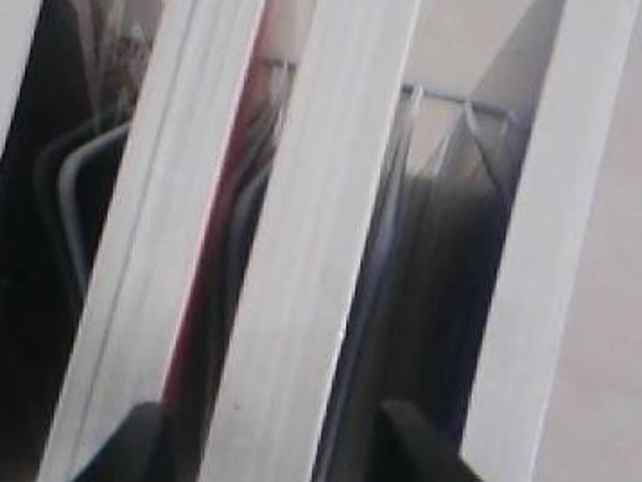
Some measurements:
If the column index for the blue book at pixel x=560, y=196 were accidentally copied from the tan-spined book at pixel x=311, y=289, would it be too small or too large, with columns numbered left to right?
too small
The arm must reach the tan-spined book at pixel x=311, y=289, starting from the blue book at pixel x=560, y=196; which direction across the image is that, left or right?
left
